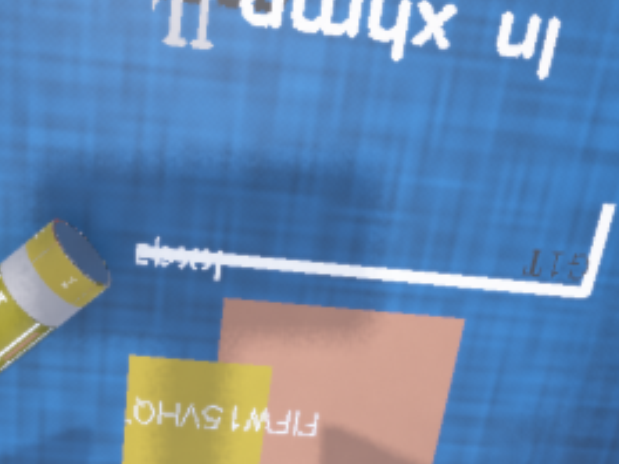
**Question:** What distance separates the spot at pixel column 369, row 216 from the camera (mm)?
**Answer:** 266 millimeters

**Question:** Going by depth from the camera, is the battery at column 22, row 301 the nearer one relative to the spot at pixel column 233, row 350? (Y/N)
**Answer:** Y

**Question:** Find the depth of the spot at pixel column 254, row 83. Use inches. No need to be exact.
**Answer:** 10 inches

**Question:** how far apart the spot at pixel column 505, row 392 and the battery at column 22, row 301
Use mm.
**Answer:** 169 millimeters

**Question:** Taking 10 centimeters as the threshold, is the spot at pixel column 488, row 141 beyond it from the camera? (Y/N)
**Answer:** Y

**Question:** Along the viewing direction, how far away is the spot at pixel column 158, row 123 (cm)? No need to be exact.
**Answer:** 25 centimeters

